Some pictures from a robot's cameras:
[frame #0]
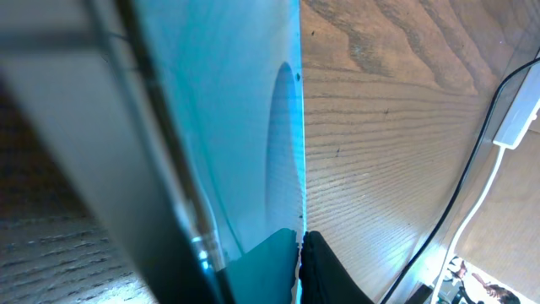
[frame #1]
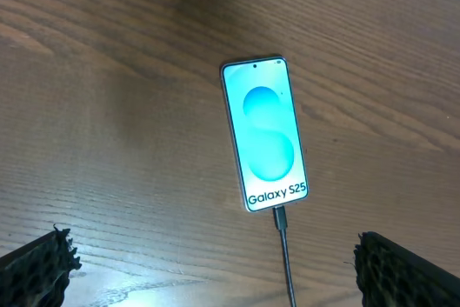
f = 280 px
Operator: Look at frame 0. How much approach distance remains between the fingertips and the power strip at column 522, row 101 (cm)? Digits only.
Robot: 28.6
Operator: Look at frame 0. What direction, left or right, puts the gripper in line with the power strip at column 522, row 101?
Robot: right
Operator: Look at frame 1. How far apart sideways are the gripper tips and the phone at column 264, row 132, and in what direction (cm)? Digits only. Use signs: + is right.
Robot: 5.6
